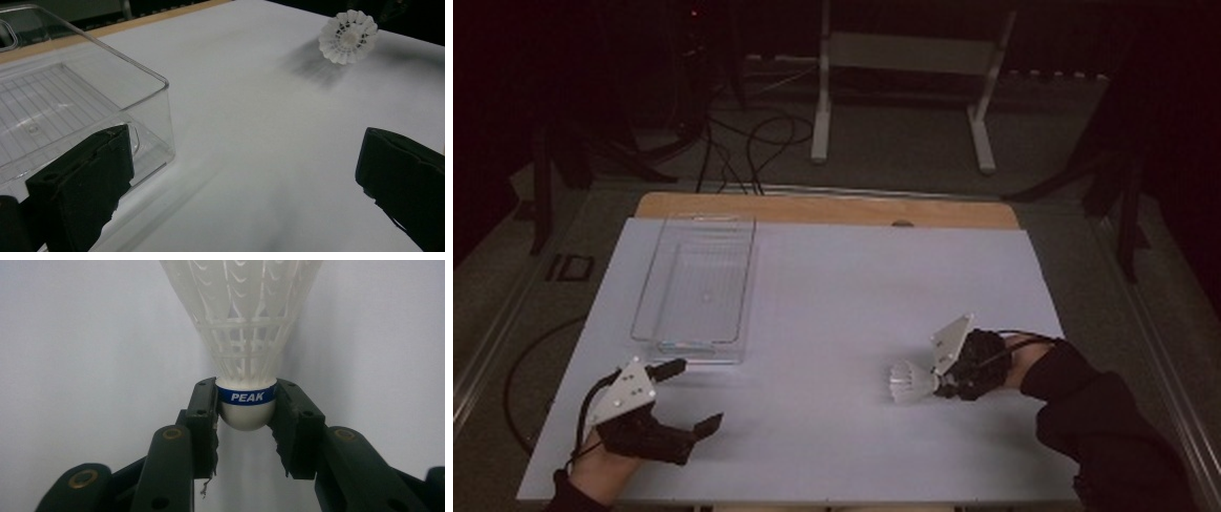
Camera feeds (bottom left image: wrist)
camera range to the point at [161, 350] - 140 mm
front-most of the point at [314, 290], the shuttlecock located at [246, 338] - The shuttlecock located at [246, 338]
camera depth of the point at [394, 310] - 156 mm
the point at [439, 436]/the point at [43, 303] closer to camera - The point at [43, 303]
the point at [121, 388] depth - 138 mm
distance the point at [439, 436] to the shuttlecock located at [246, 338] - 175 mm
